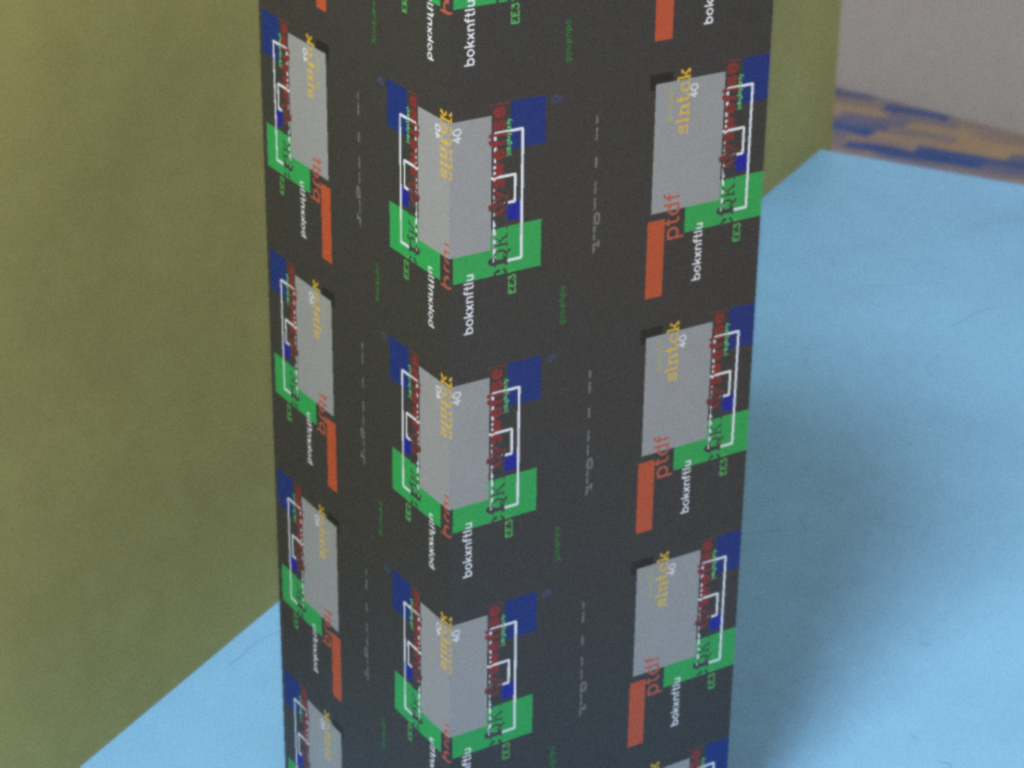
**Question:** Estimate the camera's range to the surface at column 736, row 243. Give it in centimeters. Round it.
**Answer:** around 45cm

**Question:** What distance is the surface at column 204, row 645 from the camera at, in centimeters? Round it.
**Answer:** around 59cm

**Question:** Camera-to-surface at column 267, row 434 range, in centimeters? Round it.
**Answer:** around 59cm

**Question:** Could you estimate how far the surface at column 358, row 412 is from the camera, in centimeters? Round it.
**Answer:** around 46cm

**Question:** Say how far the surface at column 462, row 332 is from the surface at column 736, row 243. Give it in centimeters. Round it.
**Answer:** around 6cm

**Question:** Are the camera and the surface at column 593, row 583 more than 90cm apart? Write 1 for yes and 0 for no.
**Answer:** 0

